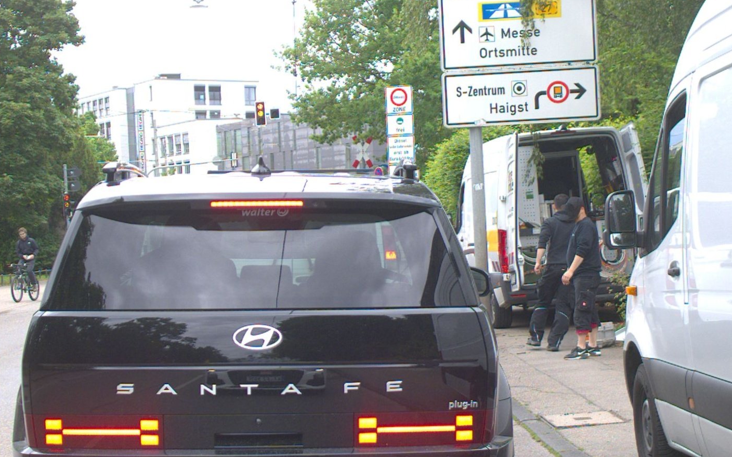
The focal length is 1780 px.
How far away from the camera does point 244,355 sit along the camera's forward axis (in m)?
5.89

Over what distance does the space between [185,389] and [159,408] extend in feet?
0.45

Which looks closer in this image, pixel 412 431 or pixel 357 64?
pixel 412 431

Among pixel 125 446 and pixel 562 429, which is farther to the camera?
pixel 562 429

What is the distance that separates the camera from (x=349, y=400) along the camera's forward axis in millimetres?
6011

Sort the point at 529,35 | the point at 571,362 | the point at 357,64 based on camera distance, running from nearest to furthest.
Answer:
1. the point at 571,362
2. the point at 529,35
3. the point at 357,64

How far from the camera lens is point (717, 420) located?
26.6ft

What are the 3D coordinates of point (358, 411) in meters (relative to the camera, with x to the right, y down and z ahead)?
(-0.02, 0.62, 6.03)

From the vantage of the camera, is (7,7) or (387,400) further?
(7,7)

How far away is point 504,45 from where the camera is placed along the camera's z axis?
23.0m

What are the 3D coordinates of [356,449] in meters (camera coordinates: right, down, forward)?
(-0.03, 0.74, 6.01)

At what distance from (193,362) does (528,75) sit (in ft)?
57.0

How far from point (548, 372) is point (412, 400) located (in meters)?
11.8

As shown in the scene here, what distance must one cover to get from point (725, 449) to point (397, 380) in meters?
2.61

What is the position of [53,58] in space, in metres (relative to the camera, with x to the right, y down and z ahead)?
(-10.46, -5.66, 59.50)

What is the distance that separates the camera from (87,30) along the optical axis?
5971 cm

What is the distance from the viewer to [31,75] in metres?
58.2

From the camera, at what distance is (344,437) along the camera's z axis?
596cm

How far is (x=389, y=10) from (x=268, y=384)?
197ft

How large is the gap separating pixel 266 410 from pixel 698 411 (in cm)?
312

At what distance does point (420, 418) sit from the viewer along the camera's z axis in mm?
6014

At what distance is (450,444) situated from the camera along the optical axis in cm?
607

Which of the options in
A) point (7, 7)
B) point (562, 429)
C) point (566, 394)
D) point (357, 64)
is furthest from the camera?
point (357, 64)
